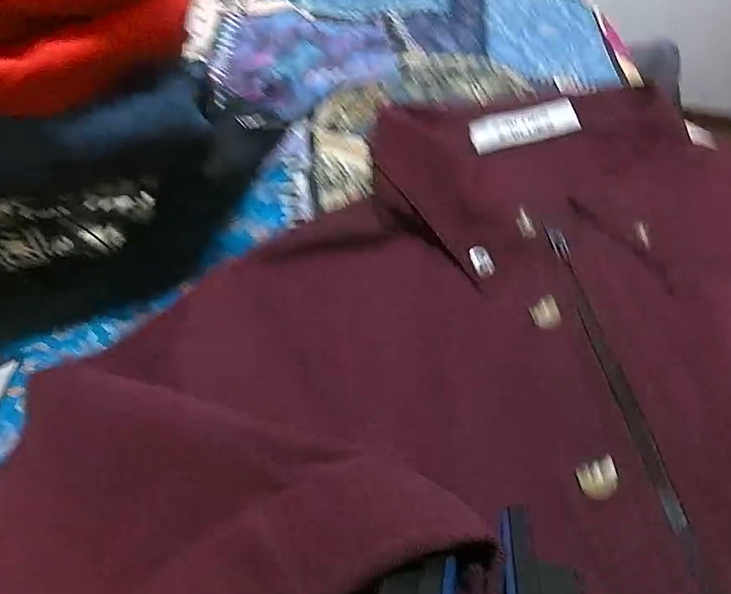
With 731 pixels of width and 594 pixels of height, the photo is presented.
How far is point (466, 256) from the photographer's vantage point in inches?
10.08

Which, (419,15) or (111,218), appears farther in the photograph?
(419,15)

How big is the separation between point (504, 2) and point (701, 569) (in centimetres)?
71.7

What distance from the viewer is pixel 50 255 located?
0.941 feet

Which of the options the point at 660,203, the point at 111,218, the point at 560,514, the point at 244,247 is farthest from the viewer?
the point at 244,247

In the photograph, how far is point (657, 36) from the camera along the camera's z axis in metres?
1.42

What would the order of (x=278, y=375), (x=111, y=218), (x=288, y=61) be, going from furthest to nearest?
(x=288, y=61)
(x=111, y=218)
(x=278, y=375)

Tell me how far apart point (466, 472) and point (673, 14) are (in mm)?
1845

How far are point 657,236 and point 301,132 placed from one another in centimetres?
25.1

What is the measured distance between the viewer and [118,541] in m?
0.15

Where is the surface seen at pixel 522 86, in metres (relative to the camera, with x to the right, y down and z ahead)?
(0.107, -0.161, 0.356)

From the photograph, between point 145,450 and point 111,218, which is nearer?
point 145,450

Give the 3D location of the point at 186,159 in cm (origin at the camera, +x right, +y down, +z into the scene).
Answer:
(-11.2, -8.7, 30.1)

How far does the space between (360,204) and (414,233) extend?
0.116 ft

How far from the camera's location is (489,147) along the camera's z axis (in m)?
0.29

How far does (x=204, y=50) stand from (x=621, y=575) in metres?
0.57

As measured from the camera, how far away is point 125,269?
31.5cm

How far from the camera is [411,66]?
0.38 meters

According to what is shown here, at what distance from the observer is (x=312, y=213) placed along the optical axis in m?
0.33

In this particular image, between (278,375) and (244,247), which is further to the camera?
(244,247)

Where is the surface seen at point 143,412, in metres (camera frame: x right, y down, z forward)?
(-0.085, 0.038, 0.180)

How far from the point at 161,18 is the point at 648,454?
1.025ft

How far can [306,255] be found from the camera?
0.27 metres
